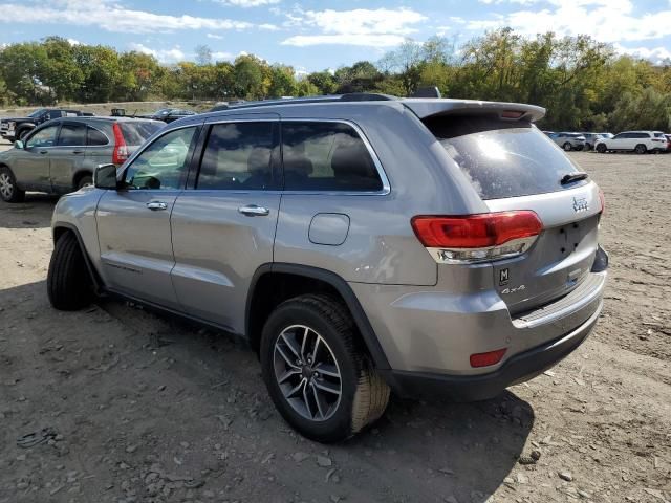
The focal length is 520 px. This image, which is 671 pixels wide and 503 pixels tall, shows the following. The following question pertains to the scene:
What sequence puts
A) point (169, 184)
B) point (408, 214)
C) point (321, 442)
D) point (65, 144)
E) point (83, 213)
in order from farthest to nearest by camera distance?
1. point (65, 144)
2. point (83, 213)
3. point (169, 184)
4. point (321, 442)
5. point (408, 214)

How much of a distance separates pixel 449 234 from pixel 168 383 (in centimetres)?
234

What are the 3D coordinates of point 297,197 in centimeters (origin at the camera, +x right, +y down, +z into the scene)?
(-21, -30, 285)

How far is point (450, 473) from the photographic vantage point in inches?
105

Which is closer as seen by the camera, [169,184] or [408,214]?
[408,214]

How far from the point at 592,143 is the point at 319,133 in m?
45.4

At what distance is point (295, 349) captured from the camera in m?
2.91

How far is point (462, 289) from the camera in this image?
2271 millimetres

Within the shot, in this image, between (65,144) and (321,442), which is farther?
(65,144)

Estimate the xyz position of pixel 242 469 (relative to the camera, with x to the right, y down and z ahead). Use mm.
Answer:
(-485, 1144, 2711)

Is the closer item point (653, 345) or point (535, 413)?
point (535, 413)

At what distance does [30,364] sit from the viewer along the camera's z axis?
12.6 ft

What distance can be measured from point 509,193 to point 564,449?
1489 mm

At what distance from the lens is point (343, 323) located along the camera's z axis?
2.66 m

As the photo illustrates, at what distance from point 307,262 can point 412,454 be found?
1204mm

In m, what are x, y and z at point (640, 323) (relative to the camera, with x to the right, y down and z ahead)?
(2.62, 0.62, 4.46)

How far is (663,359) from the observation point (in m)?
3.80

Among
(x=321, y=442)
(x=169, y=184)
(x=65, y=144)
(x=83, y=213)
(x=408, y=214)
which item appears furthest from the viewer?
(x=65, y=144)

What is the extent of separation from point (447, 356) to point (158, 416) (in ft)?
6.19

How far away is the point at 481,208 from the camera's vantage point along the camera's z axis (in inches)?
90.7

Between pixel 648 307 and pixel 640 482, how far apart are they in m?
2.69

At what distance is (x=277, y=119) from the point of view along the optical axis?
10.3 ft

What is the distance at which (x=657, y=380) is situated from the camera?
352cm
